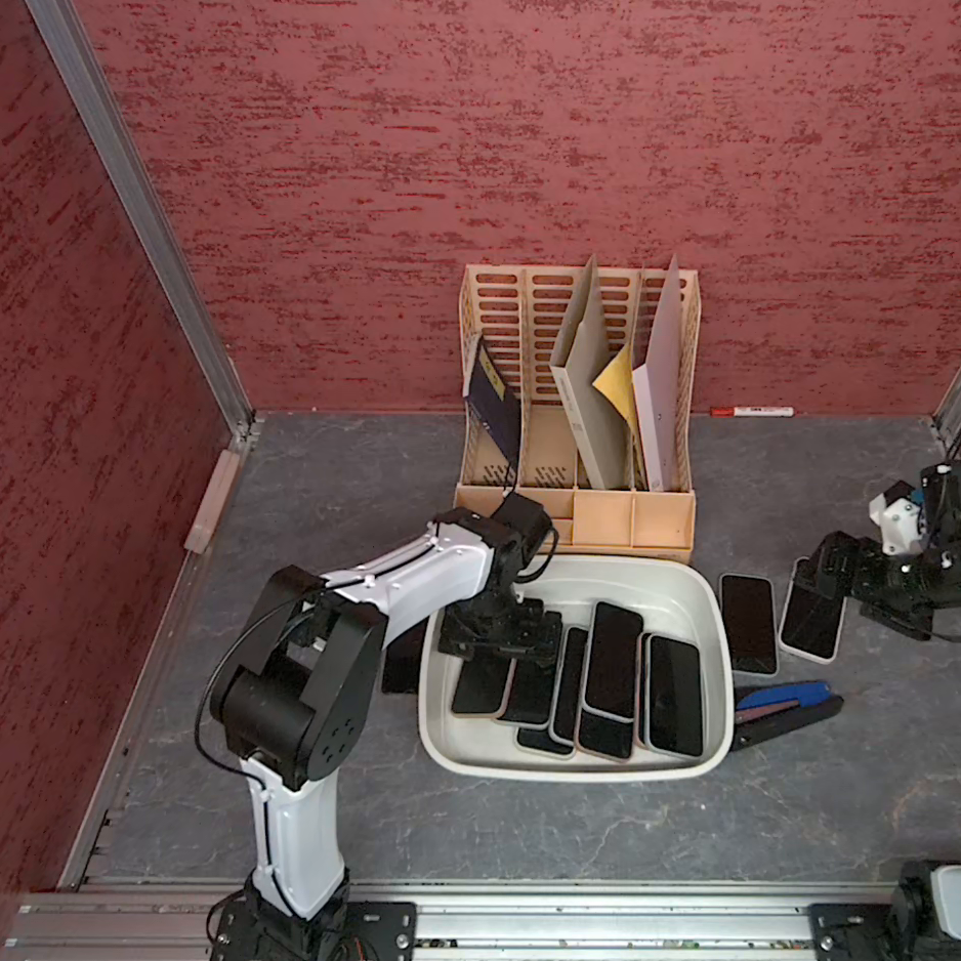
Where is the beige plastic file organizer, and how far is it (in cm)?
(582, 514), 104.3 cm
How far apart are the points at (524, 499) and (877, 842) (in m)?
0.550
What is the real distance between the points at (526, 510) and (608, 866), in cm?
39.7
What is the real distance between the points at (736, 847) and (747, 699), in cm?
16.5
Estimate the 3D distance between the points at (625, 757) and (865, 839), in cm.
27.9
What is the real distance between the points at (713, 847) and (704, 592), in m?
0.291
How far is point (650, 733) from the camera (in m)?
0.857
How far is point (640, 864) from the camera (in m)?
0.811
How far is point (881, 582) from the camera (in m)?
0.725
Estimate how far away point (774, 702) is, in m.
0.887
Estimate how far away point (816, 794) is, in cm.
85.8
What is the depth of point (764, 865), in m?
0.809
